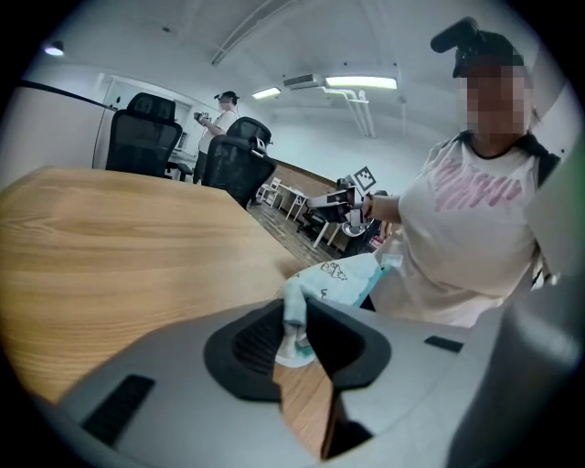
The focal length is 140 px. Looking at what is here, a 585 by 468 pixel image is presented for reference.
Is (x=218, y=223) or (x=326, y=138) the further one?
(x=326, y=138)

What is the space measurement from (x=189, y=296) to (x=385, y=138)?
353.2 centimetres

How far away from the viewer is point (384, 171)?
231.5 centimetres

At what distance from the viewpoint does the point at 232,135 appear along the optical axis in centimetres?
71.2

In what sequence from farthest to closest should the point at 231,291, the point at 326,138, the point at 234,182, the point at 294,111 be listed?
the point at 294,111, the point at 326,138, the point at 234,182, the point at 231,291

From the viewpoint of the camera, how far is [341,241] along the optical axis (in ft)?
9.12

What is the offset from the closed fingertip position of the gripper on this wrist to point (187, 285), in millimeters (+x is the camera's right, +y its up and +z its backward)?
(-147, -18, -39)

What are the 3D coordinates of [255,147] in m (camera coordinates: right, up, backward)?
(-0.230, 0.510, -0.746)

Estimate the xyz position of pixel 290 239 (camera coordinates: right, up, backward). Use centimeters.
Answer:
(-5.7, -15.0, -242.3)

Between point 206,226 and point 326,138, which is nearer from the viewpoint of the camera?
point 206,226

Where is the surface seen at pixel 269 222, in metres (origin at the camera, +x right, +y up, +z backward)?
(-0.489, 0.181, -2.750)

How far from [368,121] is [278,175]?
266.1cm

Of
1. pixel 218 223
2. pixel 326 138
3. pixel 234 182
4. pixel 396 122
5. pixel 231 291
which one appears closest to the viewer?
pixel 231 291

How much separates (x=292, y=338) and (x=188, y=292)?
0.14 metres

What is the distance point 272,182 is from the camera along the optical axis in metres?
3.92

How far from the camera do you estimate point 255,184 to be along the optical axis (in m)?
0.94

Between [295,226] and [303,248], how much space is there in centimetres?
102.1

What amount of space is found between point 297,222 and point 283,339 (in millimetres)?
3391

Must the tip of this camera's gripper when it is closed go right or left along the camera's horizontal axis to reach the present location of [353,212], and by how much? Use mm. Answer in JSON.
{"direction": "right", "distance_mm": 151}

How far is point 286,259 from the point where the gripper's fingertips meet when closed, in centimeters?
22.8

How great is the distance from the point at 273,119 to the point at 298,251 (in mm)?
4598

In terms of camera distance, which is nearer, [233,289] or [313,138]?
[233,289]

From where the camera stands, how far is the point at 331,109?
258.4 centimetres

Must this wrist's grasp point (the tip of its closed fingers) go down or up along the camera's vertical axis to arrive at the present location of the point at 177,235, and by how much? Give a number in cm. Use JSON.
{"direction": "up", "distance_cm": 4.6}

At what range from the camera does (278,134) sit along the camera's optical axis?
12.533 feet

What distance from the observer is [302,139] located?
335.1 cm

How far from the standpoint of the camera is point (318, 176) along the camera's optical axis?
314.5 centimetres
